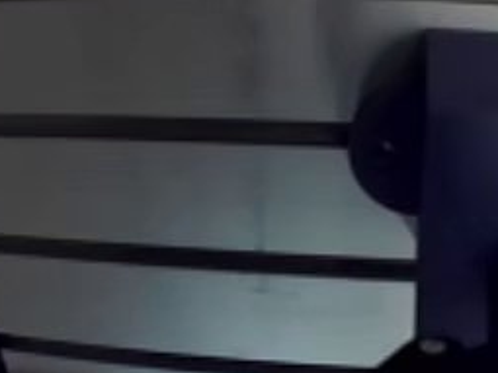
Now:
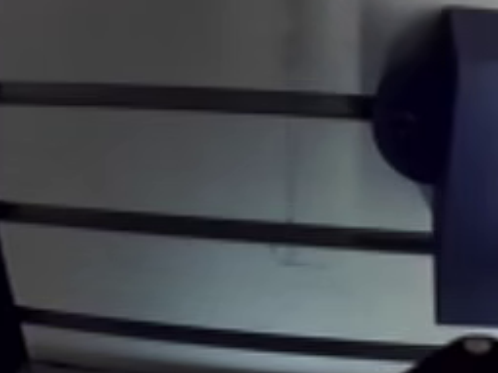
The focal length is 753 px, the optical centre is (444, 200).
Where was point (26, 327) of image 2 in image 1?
[6, 353]
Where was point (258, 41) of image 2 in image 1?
[218, 69]
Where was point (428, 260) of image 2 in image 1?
[410, 287]
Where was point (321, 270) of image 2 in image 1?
[295, 298]
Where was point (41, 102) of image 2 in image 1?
[5, 133]
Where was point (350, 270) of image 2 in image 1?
[324, 298]
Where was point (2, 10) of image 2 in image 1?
out of view
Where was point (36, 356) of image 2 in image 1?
out of view
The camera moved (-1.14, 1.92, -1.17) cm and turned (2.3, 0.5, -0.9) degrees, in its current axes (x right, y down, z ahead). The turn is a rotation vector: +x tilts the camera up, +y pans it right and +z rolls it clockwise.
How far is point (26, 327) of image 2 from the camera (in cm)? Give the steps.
In image 1: (6, 353)
Lens distortion: too large to triangulate
Estimated depth ~ 28.8 cm
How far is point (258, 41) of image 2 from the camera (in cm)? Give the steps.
In image 1: (218, 69)
Lens distortion: too large to triangulate
Estimated depth ~ 24.0 cm
